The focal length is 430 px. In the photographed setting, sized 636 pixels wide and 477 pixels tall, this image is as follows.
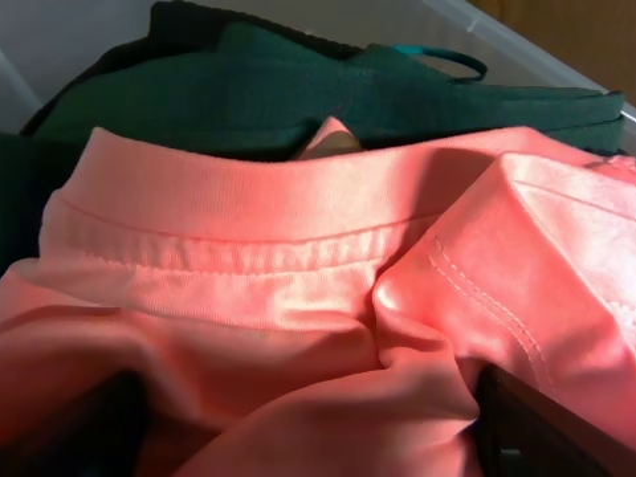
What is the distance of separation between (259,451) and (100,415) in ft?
0.094

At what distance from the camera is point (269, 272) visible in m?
0.083

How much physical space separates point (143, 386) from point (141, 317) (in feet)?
0.048

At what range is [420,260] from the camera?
0.084 m

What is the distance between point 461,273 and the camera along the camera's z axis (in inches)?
3.26

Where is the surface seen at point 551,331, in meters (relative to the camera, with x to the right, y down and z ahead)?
(0.044, 0.018, 0.083)

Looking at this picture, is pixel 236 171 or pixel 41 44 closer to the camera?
pixel 236 171

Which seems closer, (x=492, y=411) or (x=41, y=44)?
(x=492, y=411)

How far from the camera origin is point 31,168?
93 millimetres

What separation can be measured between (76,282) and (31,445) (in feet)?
0.101

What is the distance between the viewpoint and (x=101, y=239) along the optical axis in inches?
3.18

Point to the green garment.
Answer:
(270,80)

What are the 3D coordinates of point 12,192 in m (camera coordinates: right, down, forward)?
(-0.069, -0.010, 0.093)

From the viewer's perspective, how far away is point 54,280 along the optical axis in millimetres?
81

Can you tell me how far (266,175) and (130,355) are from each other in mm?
43

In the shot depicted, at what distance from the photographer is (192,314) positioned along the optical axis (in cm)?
8.0

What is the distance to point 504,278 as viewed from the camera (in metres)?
0.082
